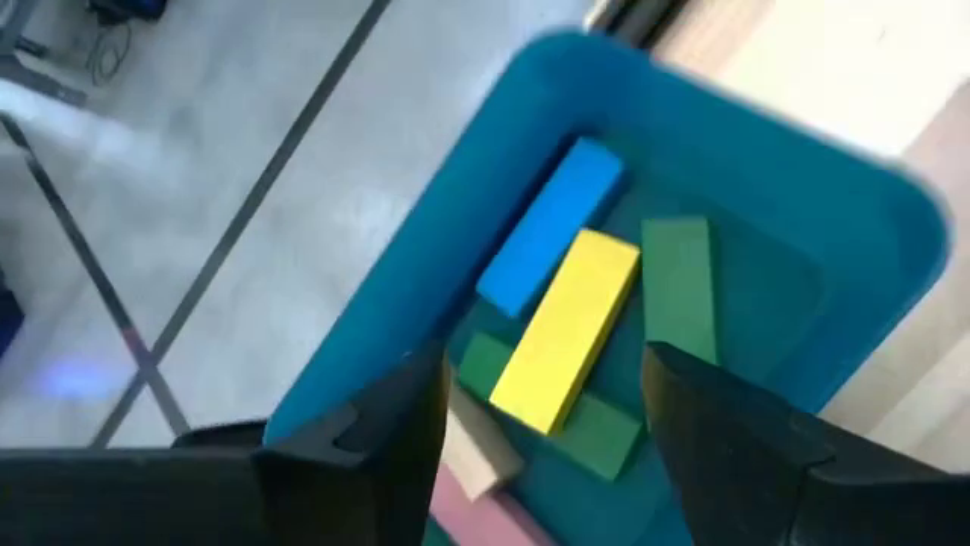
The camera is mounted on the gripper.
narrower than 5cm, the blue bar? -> yes
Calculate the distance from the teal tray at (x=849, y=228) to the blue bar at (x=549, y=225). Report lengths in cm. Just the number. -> 9.9
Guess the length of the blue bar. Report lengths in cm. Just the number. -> 7.6
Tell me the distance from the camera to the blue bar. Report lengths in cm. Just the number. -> 19.8
